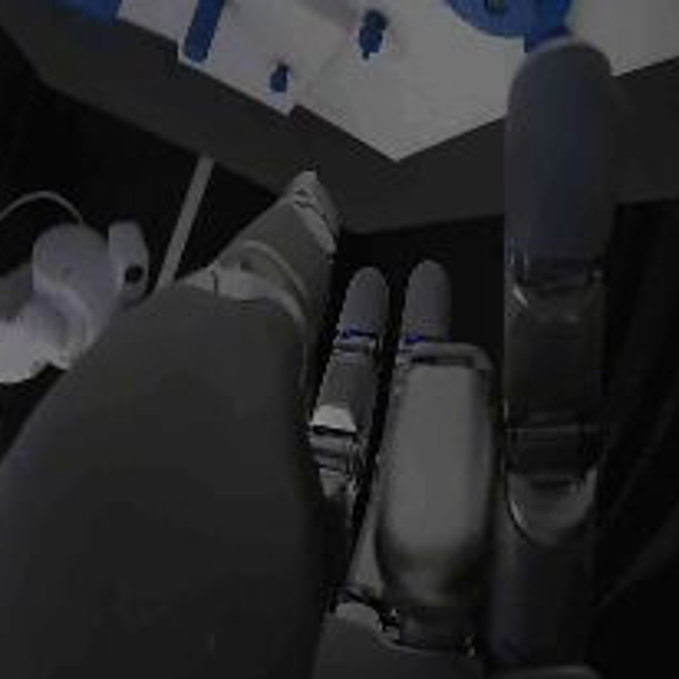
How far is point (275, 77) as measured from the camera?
0.295 m

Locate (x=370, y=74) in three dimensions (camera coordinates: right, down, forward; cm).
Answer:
(2.6, -14.6, 29.6)

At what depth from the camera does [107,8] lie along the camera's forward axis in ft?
0.818

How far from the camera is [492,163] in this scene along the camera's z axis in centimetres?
33.2

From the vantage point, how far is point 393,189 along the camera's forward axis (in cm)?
47.3

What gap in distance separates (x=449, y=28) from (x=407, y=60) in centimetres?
4.5

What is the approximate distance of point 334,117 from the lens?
1.215 ft

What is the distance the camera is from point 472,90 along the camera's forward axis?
0.266m

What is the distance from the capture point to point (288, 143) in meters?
0.479

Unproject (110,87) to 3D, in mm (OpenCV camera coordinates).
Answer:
(-291, -271, 507)

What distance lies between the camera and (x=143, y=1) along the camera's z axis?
28.9 cm

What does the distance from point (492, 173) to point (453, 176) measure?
4.3 cm

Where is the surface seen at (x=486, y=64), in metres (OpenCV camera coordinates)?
(0.088, -0.124, 0.239)

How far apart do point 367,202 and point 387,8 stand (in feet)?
1.045

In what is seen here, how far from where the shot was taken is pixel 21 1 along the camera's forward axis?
33.2cm
